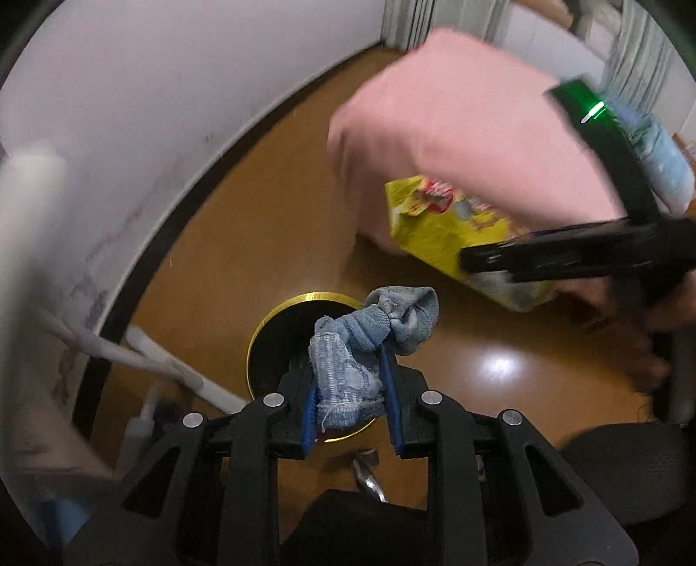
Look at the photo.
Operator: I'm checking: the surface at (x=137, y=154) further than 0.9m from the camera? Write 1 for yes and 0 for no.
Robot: 0
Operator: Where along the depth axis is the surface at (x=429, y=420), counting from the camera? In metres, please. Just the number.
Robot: 0.069
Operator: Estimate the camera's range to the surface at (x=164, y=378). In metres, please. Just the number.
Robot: 0.485
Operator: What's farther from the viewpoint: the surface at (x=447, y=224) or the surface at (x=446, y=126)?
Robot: surface at (x=446, y=126)
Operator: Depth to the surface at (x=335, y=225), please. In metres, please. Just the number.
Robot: 0.855
